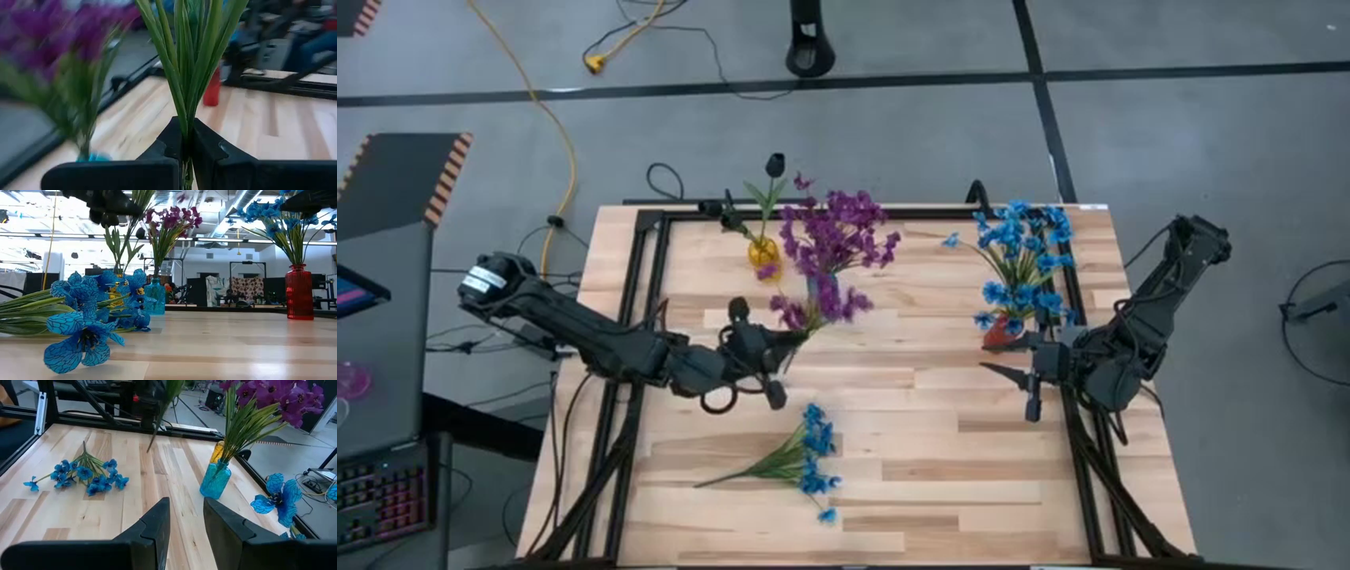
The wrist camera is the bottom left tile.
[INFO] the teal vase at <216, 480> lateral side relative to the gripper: right
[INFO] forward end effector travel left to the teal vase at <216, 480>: 32.5 cm
